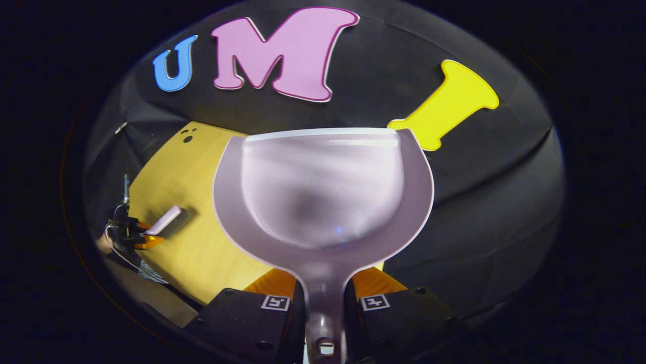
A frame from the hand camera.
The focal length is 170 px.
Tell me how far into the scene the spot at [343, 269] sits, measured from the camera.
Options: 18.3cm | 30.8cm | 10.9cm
10.9cm
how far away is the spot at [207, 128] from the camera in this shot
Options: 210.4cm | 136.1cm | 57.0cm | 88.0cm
57.0cm
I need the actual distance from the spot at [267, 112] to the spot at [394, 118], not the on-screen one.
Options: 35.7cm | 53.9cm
35.7cm
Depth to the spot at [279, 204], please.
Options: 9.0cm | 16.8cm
16.8cm
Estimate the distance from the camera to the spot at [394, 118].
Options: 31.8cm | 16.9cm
31.8cm
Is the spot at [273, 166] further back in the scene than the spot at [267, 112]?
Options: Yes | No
No
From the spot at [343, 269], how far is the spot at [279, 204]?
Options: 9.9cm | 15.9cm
9.9cm
